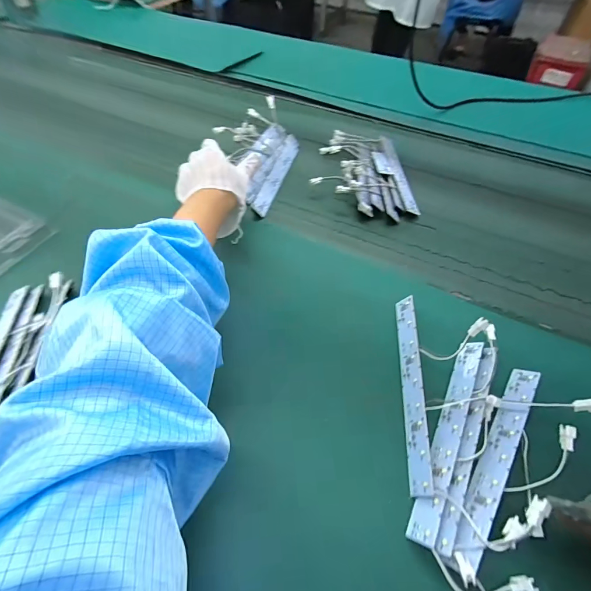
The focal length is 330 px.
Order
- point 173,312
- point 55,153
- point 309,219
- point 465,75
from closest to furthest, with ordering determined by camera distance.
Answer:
point 173,312, point 309,219, point 55,153, point 465,75

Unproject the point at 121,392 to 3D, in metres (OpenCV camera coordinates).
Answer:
(-0.101, 0.056, 0.194)

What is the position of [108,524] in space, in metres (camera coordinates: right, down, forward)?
(-0.080, 0.097, 0.143)

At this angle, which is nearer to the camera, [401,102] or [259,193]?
[259,193]

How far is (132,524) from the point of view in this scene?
149 millimetres

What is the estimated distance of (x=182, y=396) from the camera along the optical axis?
205mm

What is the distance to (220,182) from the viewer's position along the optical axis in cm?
37.3

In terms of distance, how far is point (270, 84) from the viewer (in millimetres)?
755

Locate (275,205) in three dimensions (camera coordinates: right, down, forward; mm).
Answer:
(-30, -140, 517)

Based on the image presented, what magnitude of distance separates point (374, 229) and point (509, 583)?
396 millimetres

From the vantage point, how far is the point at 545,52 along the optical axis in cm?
141.8

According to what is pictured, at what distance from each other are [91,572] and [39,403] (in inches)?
3.58

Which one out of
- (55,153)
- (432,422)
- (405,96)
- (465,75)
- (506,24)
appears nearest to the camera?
(432,422)

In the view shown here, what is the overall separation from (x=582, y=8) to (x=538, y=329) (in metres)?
2.451

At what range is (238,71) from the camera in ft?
2.610

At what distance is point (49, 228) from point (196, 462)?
0.408m

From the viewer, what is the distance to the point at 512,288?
42.3 centimetres

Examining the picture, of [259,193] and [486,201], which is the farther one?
[486,201]

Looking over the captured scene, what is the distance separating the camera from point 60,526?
0.442ft

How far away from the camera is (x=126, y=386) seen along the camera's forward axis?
0.197m

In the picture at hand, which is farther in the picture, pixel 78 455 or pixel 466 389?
pixel 466 389

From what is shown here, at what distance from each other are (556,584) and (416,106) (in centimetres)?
74.2

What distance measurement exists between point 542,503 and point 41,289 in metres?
0.512
